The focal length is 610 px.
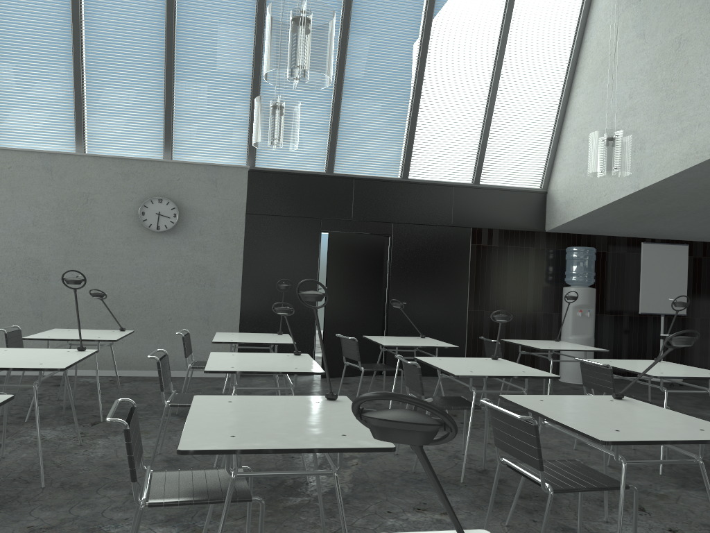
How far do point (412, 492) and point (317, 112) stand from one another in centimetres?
521

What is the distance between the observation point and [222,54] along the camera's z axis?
7.17 meters

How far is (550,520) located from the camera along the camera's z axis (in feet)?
10.5

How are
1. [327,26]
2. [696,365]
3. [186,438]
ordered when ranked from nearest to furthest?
[186,438]
[327,26]
[696,365]

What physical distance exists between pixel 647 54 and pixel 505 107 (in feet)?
6.01

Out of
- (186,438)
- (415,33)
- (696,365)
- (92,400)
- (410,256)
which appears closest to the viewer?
(186,438)

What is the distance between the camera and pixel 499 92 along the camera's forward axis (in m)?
7.88

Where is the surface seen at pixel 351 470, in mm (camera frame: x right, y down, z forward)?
(-24, 1299, 3911)

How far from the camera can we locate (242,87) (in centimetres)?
735

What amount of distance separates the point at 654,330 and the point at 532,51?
421 centimetres

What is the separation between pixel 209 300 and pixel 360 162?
255cm

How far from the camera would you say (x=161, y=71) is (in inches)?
280

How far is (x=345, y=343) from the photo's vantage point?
5744mm

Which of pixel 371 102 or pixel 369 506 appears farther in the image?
pixel 371 102

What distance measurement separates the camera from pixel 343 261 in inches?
301

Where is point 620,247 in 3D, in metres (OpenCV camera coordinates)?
(3.70, -0.27, 8.58)

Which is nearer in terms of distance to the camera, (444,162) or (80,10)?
(80,10)

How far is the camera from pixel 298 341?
7.70 meters

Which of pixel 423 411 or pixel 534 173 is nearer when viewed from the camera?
pixel 423 411

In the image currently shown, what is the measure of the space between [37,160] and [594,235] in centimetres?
712

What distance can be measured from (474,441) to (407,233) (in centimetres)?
370

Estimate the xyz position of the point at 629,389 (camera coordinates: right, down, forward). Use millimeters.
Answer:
(3419, 1531, 7648)

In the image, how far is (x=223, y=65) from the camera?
285 inches
